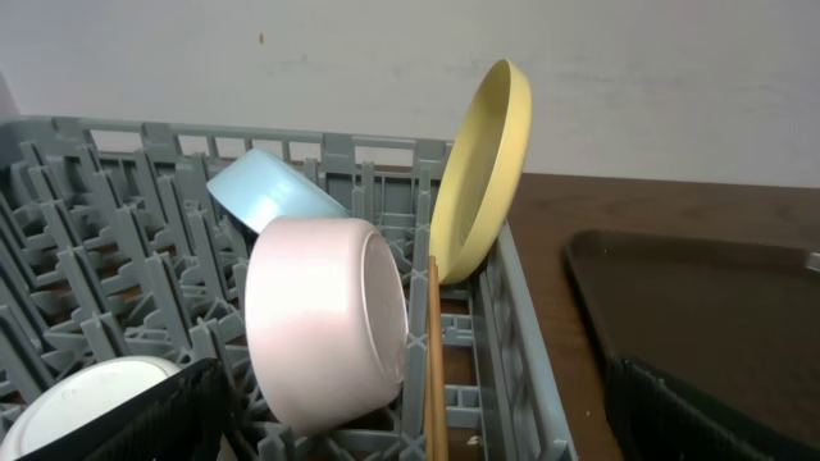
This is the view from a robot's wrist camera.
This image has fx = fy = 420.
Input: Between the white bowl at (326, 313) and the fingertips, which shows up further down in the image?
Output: the fingertips
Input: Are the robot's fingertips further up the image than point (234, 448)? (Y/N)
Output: Y
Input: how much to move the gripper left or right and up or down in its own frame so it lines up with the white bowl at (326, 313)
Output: 3.6 centimetres left / 3.7 centimetres down
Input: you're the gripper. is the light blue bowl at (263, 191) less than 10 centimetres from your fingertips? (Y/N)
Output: N
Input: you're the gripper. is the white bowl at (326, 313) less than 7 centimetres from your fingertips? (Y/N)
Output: N
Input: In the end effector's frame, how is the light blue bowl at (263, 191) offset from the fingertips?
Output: 10.6 centimetres left / 3.2 centimetres down / 20.7 centimetres forward
